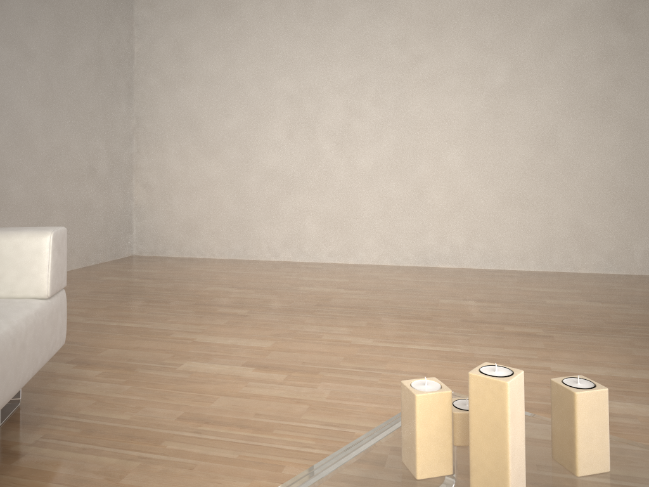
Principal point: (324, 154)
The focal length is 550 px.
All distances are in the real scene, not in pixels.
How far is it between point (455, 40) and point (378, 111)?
83 centimetres

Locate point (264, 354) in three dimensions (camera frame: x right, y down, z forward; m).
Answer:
(-0.25, 0.83, 2.30)

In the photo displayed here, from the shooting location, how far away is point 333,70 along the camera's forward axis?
15.4ft

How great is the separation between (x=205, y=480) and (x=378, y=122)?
3471mm

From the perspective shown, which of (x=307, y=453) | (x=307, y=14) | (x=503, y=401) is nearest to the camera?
(x=503, y=401)

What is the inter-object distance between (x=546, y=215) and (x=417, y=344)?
7.31 ft

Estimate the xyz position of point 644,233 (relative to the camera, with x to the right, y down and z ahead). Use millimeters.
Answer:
(2328, 569, 4033)

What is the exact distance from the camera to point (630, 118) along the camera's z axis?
408cm

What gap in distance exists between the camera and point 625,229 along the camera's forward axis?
13.3 feet

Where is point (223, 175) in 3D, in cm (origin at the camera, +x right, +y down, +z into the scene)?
(-90, 19, 493)

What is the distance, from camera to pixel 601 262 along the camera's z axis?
161 inches

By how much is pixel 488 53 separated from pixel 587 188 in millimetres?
1260

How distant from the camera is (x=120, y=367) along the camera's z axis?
2.15 m

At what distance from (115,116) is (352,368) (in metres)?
3.59

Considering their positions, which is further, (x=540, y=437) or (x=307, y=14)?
(x=307, y=14)

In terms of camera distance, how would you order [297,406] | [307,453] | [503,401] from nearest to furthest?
[503,401]
[307,453]
[297,406]

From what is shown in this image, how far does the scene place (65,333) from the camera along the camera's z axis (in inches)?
71.9

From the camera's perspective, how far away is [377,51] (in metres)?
4.60

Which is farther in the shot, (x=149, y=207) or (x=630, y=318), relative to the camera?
(x=149, y=207)

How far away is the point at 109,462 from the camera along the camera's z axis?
1.44 metres

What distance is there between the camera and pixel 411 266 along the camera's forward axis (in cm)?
444

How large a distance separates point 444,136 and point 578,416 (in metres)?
3.61

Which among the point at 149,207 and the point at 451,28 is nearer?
the point at 451,28
